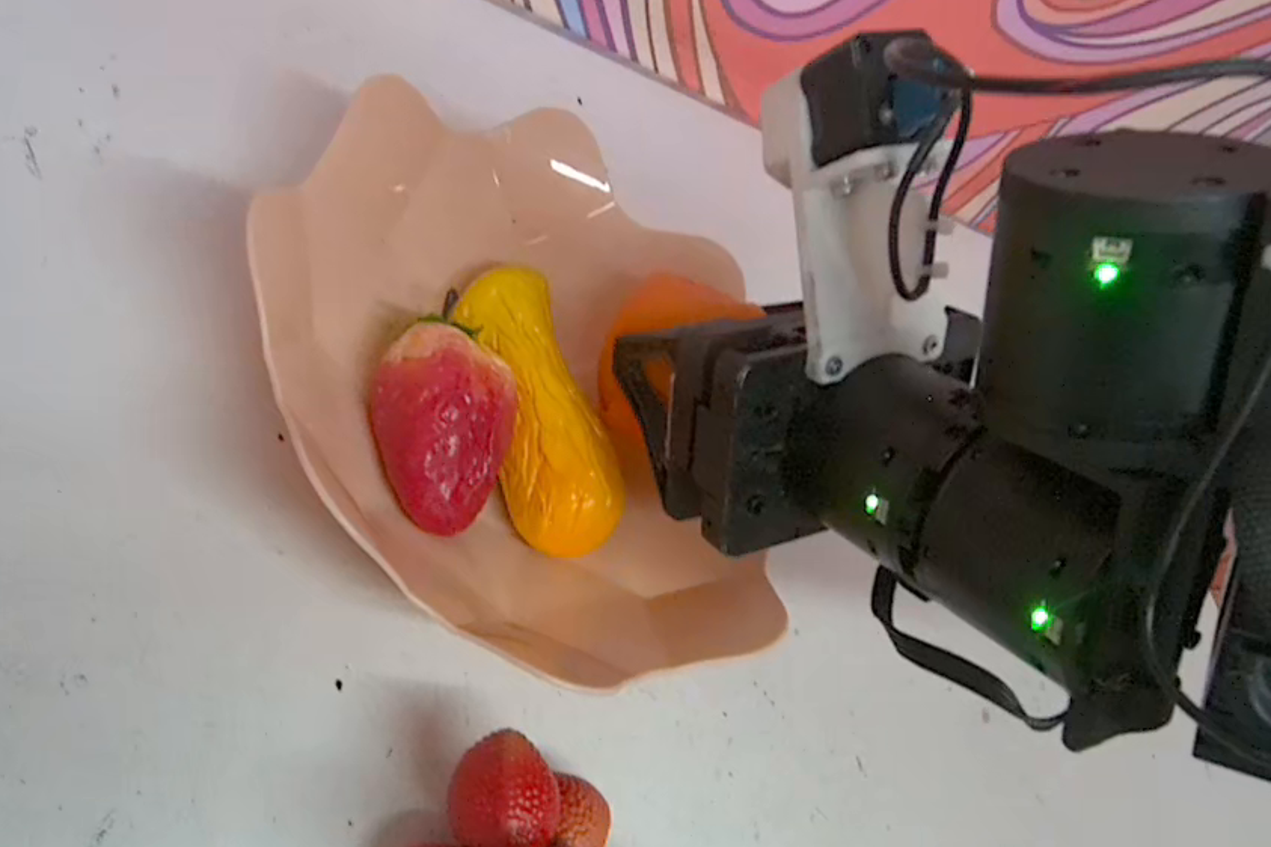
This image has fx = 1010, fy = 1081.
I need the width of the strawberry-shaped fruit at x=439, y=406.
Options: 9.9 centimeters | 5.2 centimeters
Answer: 5.2 centimeters
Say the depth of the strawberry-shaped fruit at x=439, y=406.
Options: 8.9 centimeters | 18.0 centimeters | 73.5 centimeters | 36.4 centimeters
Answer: 36.4 centimeters
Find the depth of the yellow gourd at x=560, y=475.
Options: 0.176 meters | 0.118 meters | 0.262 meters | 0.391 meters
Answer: 0.391 meters
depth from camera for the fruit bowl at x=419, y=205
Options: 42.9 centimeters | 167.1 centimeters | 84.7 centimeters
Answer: 42.9 centimeters
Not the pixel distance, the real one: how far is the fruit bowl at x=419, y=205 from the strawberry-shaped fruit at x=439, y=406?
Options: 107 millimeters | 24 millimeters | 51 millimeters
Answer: 107 millimeters
